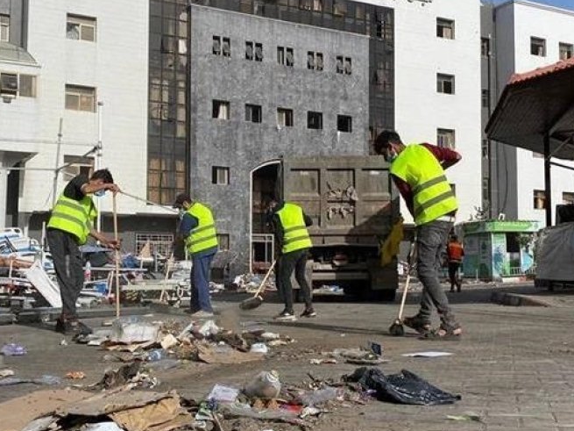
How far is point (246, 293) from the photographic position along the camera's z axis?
22844mm

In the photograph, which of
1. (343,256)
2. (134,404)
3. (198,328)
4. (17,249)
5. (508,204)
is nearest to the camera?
(134,404)

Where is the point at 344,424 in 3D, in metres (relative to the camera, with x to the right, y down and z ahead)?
(0.32, 1.16, 4.32)

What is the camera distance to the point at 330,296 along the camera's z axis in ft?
59.4

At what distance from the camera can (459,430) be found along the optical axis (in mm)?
4120

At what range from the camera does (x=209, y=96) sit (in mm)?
37574

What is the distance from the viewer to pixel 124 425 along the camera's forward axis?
3.98 m

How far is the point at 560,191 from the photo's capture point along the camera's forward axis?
48.5 meters

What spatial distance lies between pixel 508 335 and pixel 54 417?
225 inches

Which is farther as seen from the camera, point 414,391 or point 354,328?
point 354,328

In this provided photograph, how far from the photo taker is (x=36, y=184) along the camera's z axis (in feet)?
109

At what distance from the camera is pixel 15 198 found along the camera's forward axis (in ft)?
109

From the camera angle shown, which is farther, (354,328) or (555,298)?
(555,298)

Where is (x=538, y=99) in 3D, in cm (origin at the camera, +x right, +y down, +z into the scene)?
(495, -227, 1506)

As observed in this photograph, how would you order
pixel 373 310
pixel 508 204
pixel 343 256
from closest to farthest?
1. pixel 373 310
2. pixel 343 256
3. pixel 508 204

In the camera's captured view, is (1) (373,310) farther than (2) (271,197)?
No

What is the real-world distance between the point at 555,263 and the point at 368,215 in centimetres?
378

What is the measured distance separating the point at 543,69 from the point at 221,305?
7.35 m

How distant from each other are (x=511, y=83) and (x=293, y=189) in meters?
4.88

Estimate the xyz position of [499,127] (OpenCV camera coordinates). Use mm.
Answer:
(4952, -2046, 17910)

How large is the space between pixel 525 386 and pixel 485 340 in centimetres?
278

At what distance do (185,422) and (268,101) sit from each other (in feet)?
118

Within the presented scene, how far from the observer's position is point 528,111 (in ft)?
52.9
